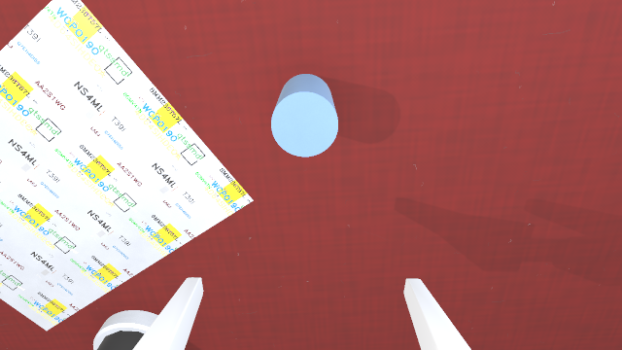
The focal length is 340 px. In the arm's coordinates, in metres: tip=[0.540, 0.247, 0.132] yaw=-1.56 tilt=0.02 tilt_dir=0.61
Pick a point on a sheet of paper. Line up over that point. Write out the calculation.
Sheet of paper: pixel (92, 168)
Going straight down, the gripper lands at: (307, 152)
Offset right in the image ≈ -0.188 m
Offset up in the image ≈ -0.019 m
Image right, in the arm's axes = (cos(yaw), sin(yaw)) = (cos(-1.56), sin(-1.56)) = (0.011, -1.000)
Image up, in the arm's axes = (-sin(yaw), cos(yaw)) = (1.000, 0.011)
Move = offset right × image right + offset up × image up = -0.188 × (0.011, -1.000) + (-0.019) × (1.000, 0.011) = (-0.021, 0.188) m
Goal = tip + move = (0.540, 0.247) + (-0.021, 0.188) = (0.519, 0.435) m
Distance to move = √((-0.021)² + 0.188²) = 0.189 m
Lined up already (within 0.02 m)? 0.189 ≥ 0.02, so no
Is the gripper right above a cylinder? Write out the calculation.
Cylinder: pixel (304, 117)
Going straight down, the gripper lands at: (307, 152)
Offset right in the image ≈ -0.001 m
Offset up in the image ≈ 0.050 m
Image right, in the arm's axes = (cos(yaw), sin(yaw)) = (cos(-1.56), sin(-1.56)) = (0.011, -1.000)
Image up, in the arm's axes = (-sin(yaw), cos(yaw)) = (1.000, 0.011)
Move = offset right × image right + offset up × image up = -0.001 × (0.011, -1.000) + 0.050 × (1.000, 0.011) = (0.050, 0.002) m
Goal = tip + move = (0.540, 0.247) + (0.050, 0.002) = (0.590, 0.249) m
Distance to move = √(0.050² + 0.002²) = 0.050 m
Lined up (within 0.02 m)? 0.050 ≥ 0.02, so no
